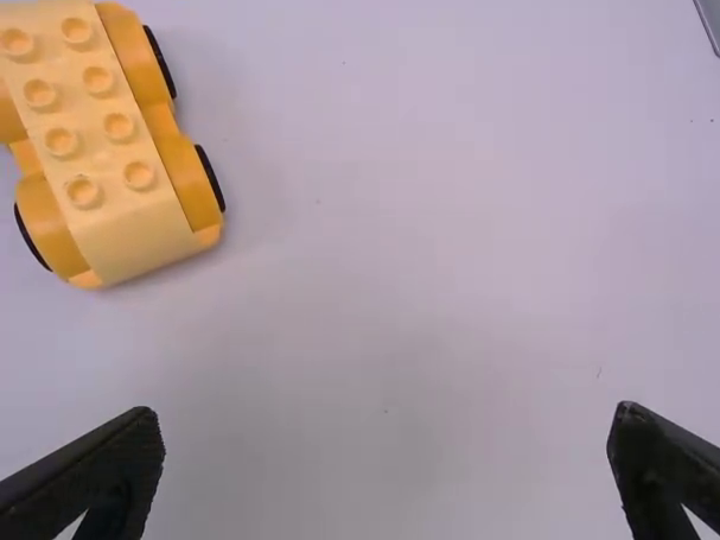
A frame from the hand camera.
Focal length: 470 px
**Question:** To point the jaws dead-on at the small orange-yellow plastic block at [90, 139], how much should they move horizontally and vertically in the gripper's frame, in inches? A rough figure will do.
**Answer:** Left 3 inches and up 2 inches

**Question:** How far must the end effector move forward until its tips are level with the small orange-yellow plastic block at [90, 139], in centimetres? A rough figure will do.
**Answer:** 7 centimetres

